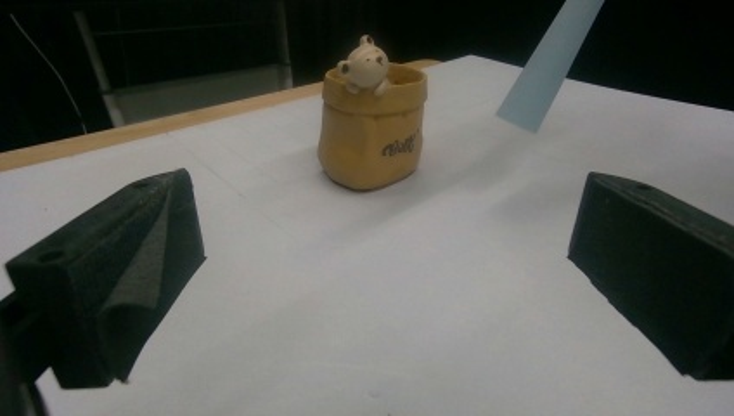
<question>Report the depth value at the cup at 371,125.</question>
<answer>259 mm</answer>
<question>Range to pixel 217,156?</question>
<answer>333 mm</answer>
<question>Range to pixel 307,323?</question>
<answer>186 mm</answer>
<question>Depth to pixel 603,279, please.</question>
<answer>84 mm</answer>
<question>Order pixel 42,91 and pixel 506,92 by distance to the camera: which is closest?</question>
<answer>Pixel 506,92</answer>
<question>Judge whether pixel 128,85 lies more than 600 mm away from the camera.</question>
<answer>Yes</answer>
